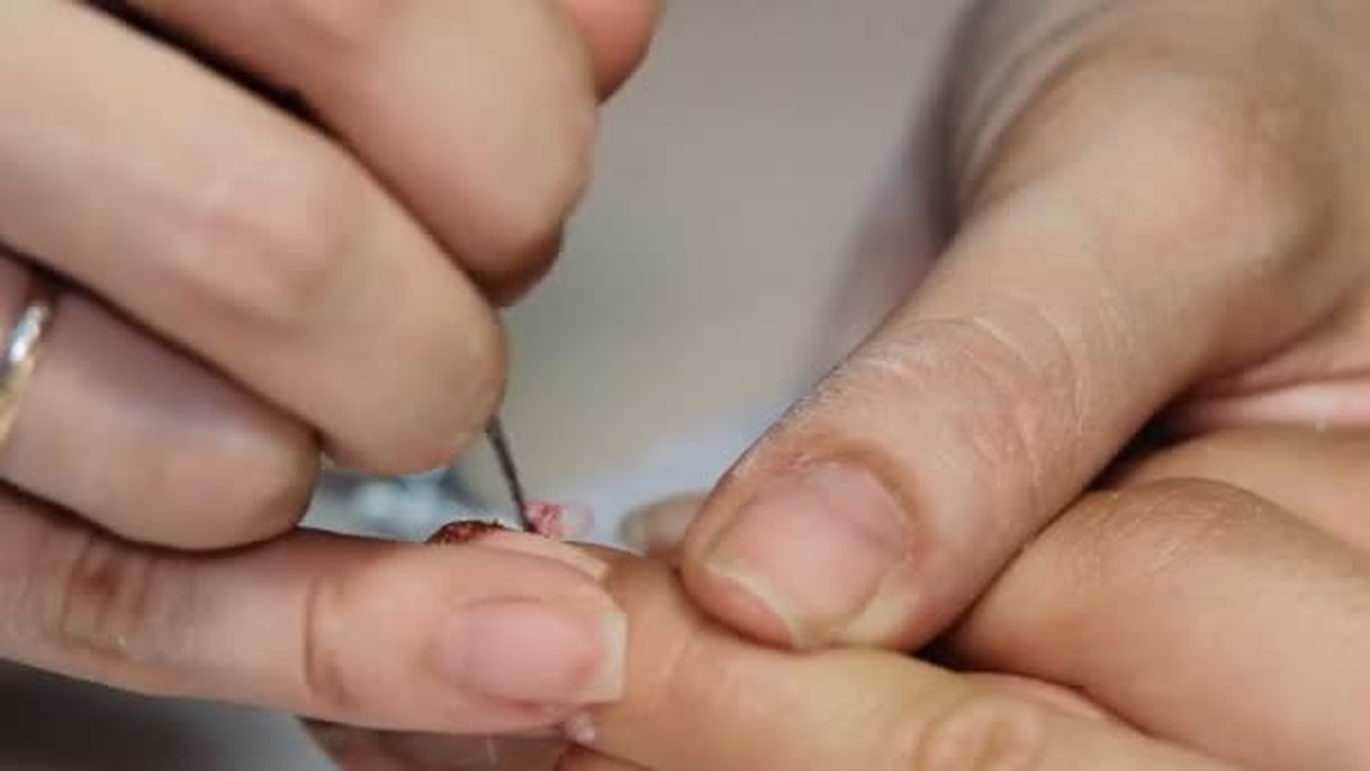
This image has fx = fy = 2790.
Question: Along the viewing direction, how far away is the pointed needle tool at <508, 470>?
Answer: 24.5 centimetres

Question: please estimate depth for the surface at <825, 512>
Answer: 21.8 centimetres

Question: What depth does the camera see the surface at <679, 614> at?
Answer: 22.2 centimetres

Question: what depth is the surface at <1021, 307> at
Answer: 23.6 centimetres

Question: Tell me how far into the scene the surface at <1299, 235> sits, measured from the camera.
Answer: 26.0 centimetres

